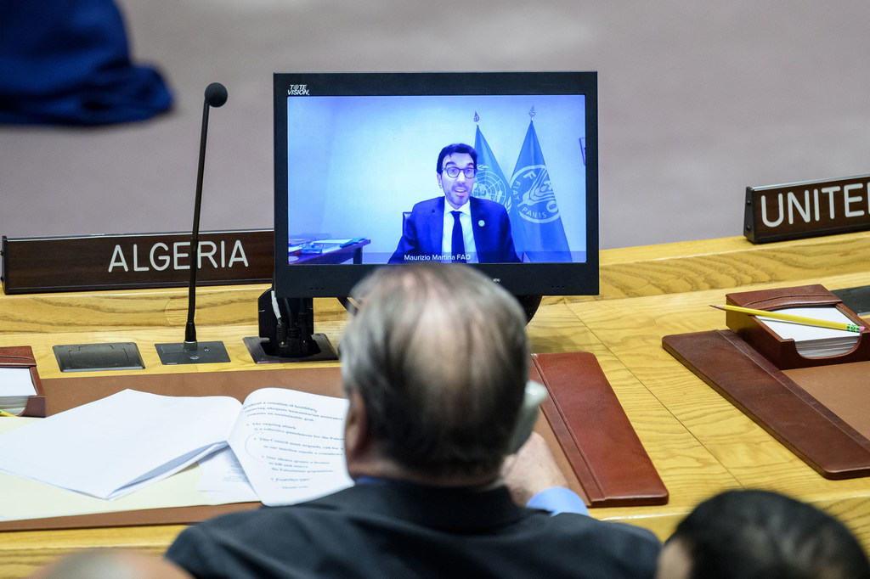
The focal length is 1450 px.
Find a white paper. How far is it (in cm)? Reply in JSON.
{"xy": [291, 444], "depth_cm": 143.7}
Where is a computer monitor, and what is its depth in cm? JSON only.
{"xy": [401, 187], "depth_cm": 168.0}
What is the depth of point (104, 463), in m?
1.405
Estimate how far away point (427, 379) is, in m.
1.071
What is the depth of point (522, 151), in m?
1.685
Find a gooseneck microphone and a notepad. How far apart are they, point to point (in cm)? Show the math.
Gooseneck microphone: pixel (189, 330), depth ≈ 171.8 cm
Notepad: pixel (814, 334), depth ≈ 165.2 cm
Difference across the image ≈ 72.2 cm
Depth difference = 171.8 − 165.2 = 6.6 cm
Straight-line distance = √(difference across the image² + depth difference²) = √(72.2² + 6.6²) = 72.5 cm
